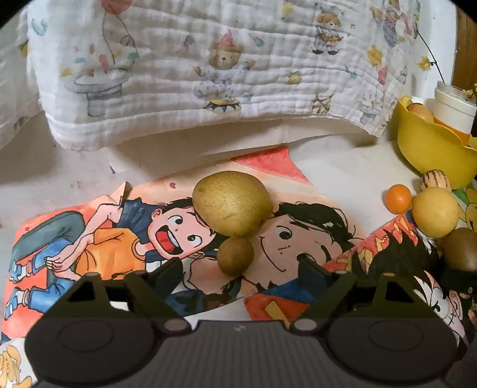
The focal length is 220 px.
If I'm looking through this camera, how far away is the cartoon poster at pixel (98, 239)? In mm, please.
180
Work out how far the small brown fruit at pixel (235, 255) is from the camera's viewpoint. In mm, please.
157
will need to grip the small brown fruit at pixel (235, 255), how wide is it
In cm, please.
3.1
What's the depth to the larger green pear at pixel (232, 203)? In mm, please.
165
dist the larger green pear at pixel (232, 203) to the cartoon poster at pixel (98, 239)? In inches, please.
5.4
